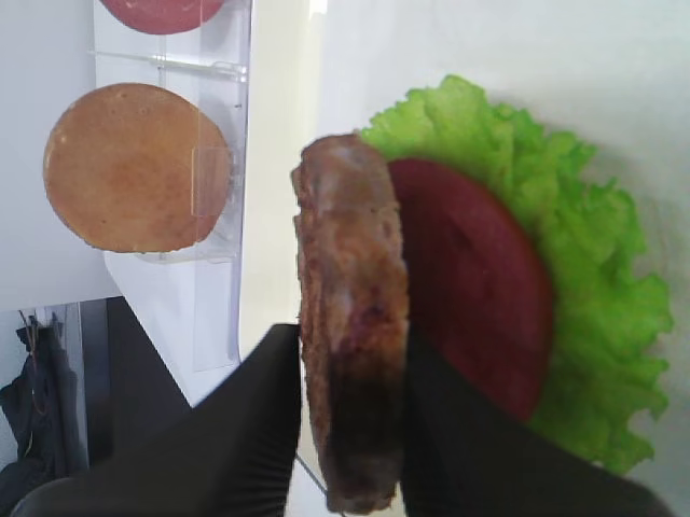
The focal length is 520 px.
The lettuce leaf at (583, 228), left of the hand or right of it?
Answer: right
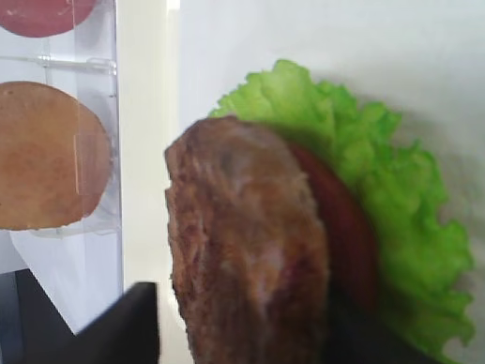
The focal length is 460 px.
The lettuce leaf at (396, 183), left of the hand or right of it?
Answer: right
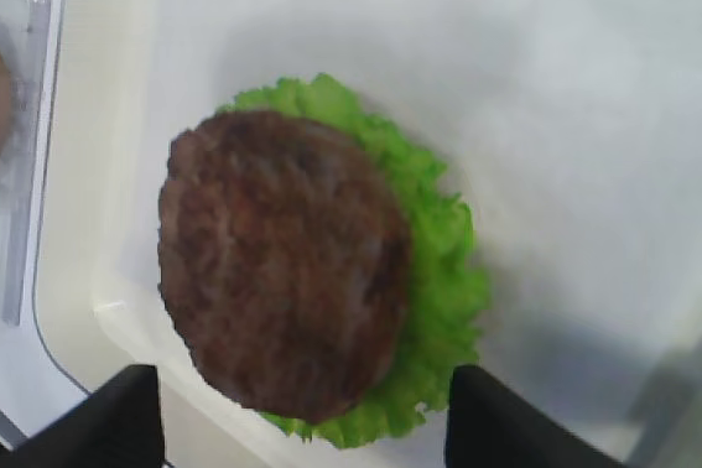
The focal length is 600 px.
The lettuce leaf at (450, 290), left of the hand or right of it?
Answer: right
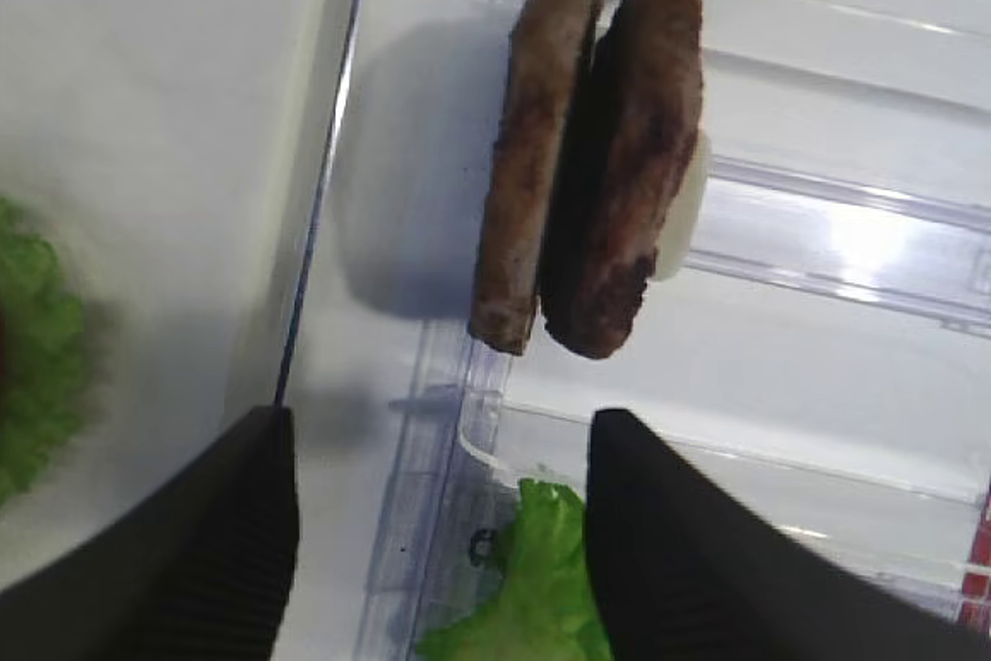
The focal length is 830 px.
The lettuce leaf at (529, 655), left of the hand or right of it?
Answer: right
